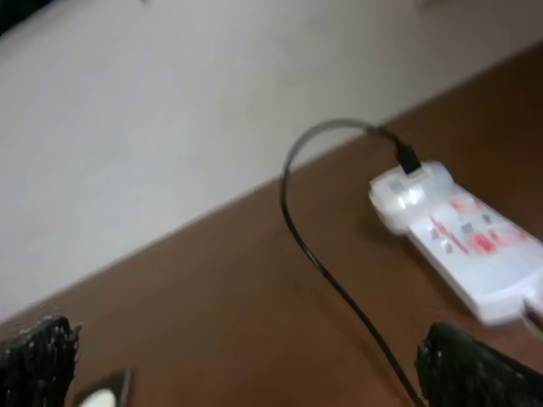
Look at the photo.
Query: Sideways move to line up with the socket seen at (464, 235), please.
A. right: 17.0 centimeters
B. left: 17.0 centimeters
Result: A.
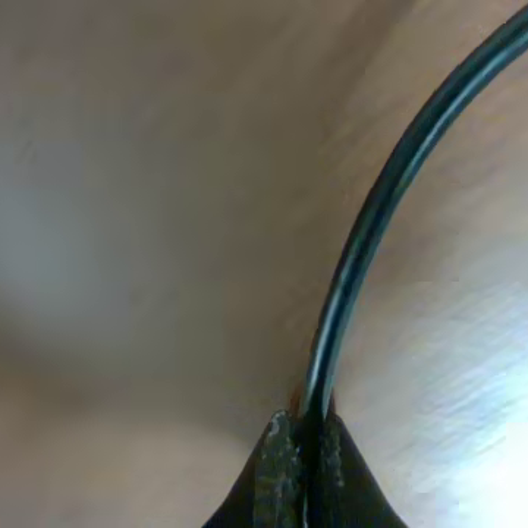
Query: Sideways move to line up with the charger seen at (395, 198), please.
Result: right: 1.4 centimeters
